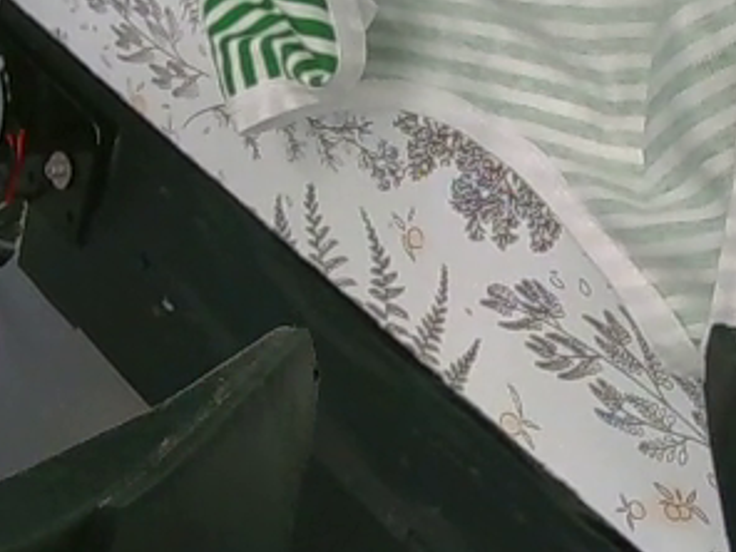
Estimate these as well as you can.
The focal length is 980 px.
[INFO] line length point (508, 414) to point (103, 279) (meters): 0.249
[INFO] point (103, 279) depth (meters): 0.502
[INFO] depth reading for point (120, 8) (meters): 0.459
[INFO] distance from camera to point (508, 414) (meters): 0.331
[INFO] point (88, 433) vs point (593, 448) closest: point (593, 448)
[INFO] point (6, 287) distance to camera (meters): 0.576
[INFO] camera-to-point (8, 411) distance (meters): 0.594
